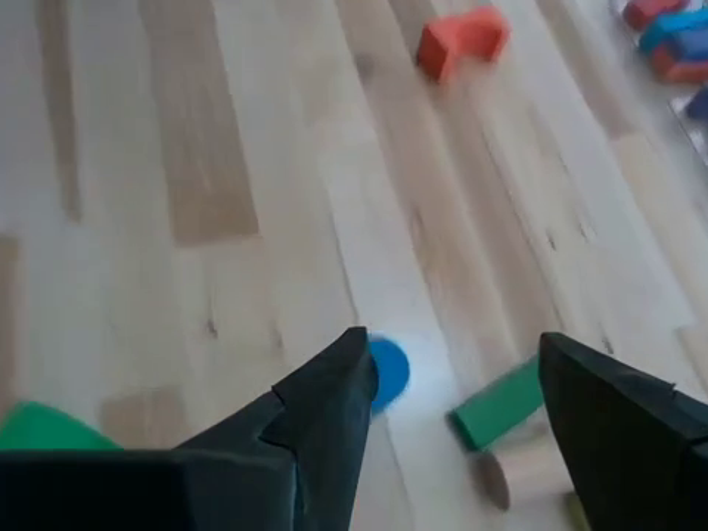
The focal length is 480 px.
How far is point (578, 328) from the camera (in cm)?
29.8
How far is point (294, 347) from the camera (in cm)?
25.7
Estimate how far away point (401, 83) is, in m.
0.35
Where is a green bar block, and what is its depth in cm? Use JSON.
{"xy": [500, 406], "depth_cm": 25.4}
